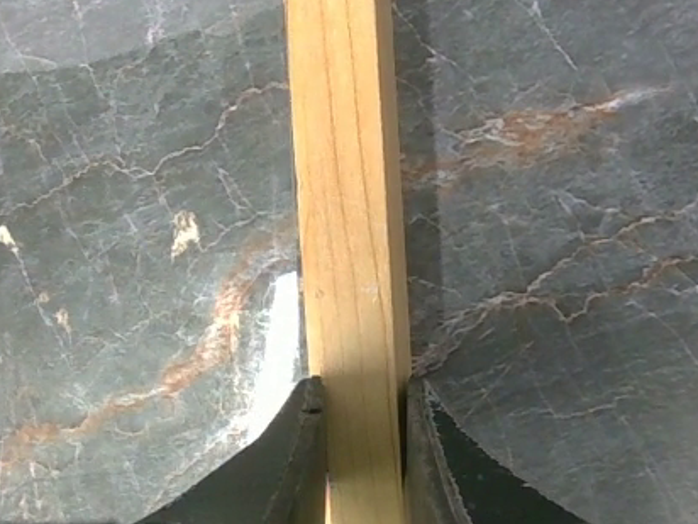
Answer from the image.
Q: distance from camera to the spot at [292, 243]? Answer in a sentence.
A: The distance from the camera to the spot at [292, 243] is 158 mm.
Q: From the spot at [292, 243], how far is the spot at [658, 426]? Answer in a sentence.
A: A straight line from the spot at [292, 243] to the spot at [658, 426] would be 83 mm long.
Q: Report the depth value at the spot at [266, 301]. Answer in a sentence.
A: The spot at [266, 301] is at a depth of 160 mm.
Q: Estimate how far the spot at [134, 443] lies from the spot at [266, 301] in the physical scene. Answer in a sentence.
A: Going straight from the spot at [266, 301] to the spot at [134, 443] covers 48 mm.
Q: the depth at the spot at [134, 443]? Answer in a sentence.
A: The depth of the spot at [134, 443] is 171 mm.
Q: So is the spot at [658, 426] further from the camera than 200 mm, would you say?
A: nope
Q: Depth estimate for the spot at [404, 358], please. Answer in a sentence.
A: The z-distance from the camera to the spot at [404, 358] is 147 mm.
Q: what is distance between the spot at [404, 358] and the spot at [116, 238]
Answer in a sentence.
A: The distance from the spot at [404, 358] to the spot at [116, 238] is 73 mm.
